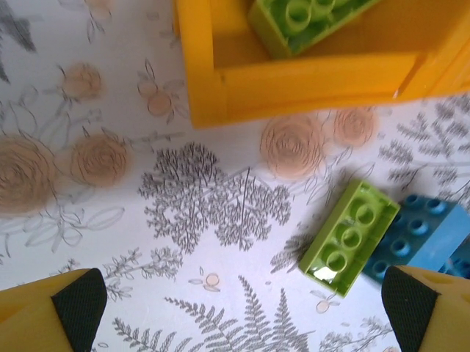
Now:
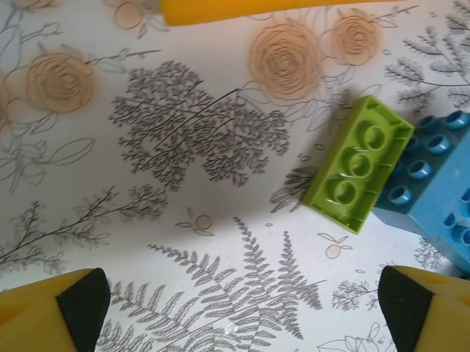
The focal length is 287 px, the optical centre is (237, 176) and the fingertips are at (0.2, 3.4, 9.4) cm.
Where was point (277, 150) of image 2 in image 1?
[279, 220]
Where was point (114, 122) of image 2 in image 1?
[142, 194]
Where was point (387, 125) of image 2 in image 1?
[377, 203]
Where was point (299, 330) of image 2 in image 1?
out of view
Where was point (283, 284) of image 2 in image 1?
[277, 334]
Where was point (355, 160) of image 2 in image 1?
[346, 232]
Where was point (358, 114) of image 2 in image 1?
[352, 194]
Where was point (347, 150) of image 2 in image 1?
[341, 224]
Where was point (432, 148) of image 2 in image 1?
[413, 230]
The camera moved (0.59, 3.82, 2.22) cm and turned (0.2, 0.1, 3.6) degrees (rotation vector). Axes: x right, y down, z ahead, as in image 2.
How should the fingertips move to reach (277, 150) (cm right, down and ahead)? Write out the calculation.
Same point in image 1: (279, 220)
Lens distortion: small
With the camera's turn undone = (279, 220) rotated by (-0.2, -0.1, -3.6) degrees = (281, 218)
Shift in y = 218 - 150 = 68 px
Pixels from centre = 218 - 176 = 42 px
Depth = (focal length · move down - pixels from centre · move ahead) / shift = (287 · 3.82 - 42 · 2.22) / 68 = (1096.34 - 93.24) / 68 = 1003.1 / 68 = 14.8 cm
Right of the camera = (x - centre x) · depth / focal length = (277 - 237) · 14.8 / 287 = 2.1 cm
Down from the camera = (y - centre y) · depth / focal length = (150 - 176) · 14.8 / 287 = -1.3 cm
From the fingertips = (right, down, depth) - fingertips = (2.1, -1.3, 14.8) - (0.2, 3.4, 9.4) = (1.9, -4.7, 5.4) cm
Is that point where the fingertips would close? no
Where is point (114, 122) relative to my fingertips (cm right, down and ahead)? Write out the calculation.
Same point in image 1: (142, 194)
Lens distortion: small
With the camera's turn undone = (142, 194) rotated by (-0.2, -0.1, -3.6) degrees = (143, 201)
Shift in y = 201 - 122 = 79 px
Pixels from centre = 201 - 176 = 25 px
Depth = (focal length · move down - pixels from centre · move ahead) / shift = (287 · 3.82 - 25 · 2.22) / 79 = (1096.34 - 55.5) / 79 = 1040.84 / 79 = 13.2 cm
Right of the camera = (x - centre x) · depth / focal length = (114 - 237) · 13.2 / 287 = -5.7 cm
Down from the camera = (y - centre y) · depth / focal length = (122 - 176) · 13.2 / 287 = -2.5 cm
From the fingertips = (right, down, depth) - fingertips = (-5.7, -2.5, 13.2) - (0.2, 3.4, 9.4) = (-5.9, -5.9, 3.8) cm
Is that point where the fingertips would close? no
